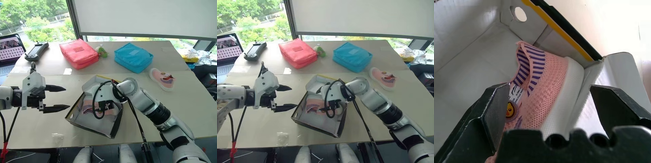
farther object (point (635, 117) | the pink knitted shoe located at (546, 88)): the pink knitted shoe located at (546, 88)
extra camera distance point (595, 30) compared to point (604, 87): 0.165 metres
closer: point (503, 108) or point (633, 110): point (633, 110)
